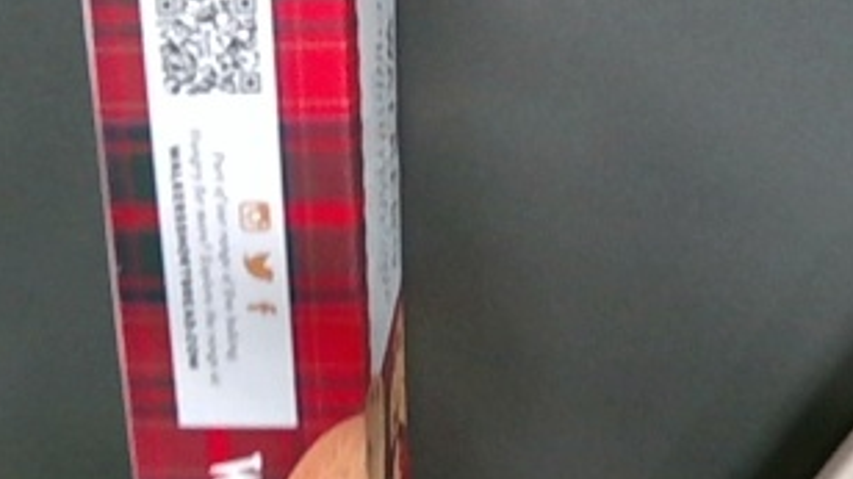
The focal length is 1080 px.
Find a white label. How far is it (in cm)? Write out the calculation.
Location: (209, 23)
Opposite edges: (159, 206), (281, 197)
Size in pixels = √((281 − 159)² + (206 − 197)²) = 122 px
Real size ≈ 1.9 cm
Distance = focal length × real size ÷ size in pixels = 1080 × 1.9 ÷ 122 = 16.8 cm
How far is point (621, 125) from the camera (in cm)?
24.4
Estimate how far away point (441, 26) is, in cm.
23.9
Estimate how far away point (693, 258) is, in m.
0.251
